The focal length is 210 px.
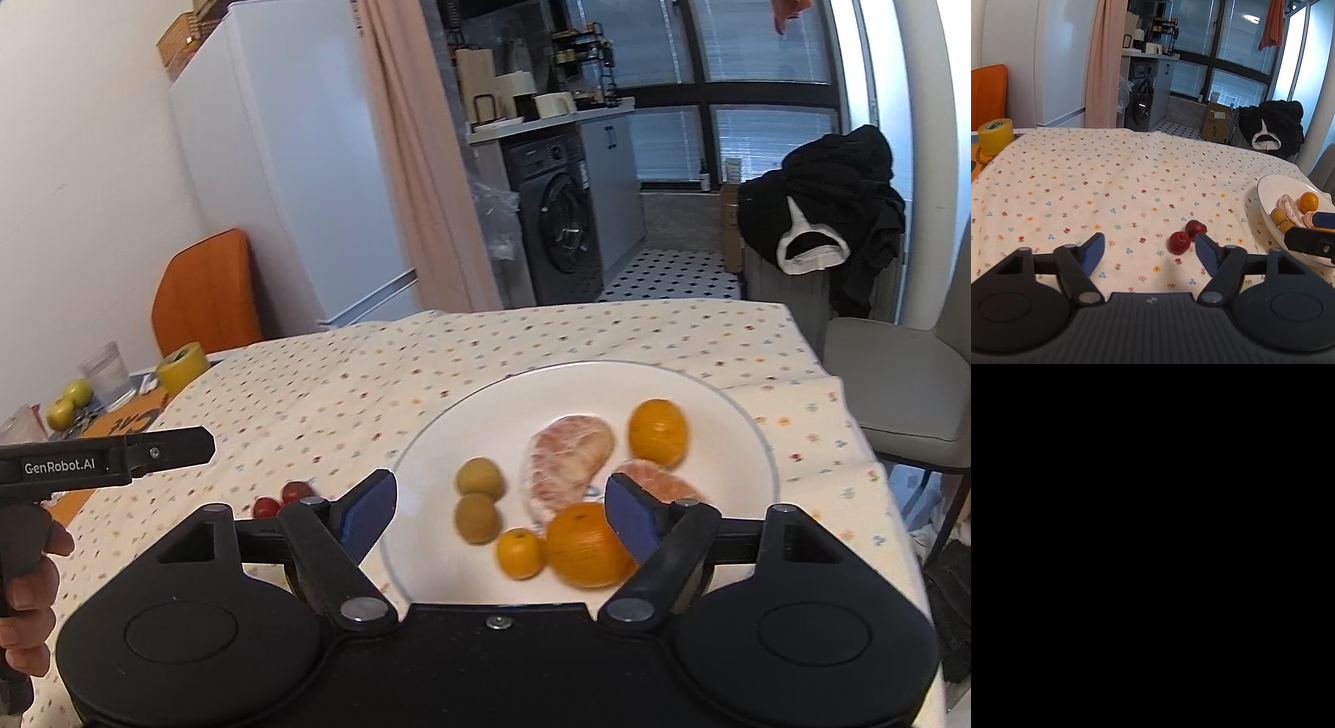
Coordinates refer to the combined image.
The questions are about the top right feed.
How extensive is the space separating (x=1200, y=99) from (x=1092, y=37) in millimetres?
1929

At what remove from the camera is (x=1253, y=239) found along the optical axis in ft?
0.80

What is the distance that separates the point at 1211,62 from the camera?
226.7 cm

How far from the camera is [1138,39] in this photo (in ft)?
5.48

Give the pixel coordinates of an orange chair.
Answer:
(974, 96)

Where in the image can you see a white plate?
(1265,191)

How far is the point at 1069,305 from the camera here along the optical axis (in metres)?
0.05

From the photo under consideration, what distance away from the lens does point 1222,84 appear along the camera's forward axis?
239.9 centimetres

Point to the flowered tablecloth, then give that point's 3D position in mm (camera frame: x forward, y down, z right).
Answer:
[1103, 179], at (303, -4, -73)

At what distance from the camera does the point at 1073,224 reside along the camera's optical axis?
0.23 m

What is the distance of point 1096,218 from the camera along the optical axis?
0.764 ft

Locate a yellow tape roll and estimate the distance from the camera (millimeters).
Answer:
(995, 136), 303 millimeters

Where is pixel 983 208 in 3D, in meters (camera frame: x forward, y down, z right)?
(0.200, 0.032, -0.216)

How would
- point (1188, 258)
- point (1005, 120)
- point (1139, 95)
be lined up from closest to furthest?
point (1188, 258)
point (1005, 120)
point (1139, 95)

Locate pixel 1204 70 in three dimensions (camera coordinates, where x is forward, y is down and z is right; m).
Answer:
(2.380, -1.453, 0.664)

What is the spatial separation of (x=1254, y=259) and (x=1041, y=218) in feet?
0.74

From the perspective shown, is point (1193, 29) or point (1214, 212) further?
point (1193, 29)

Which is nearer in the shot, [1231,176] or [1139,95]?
[1231,176]

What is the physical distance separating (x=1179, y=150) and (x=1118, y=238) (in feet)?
0.79

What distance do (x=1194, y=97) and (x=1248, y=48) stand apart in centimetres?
101.3

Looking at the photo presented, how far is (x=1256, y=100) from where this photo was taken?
2335 millimetres
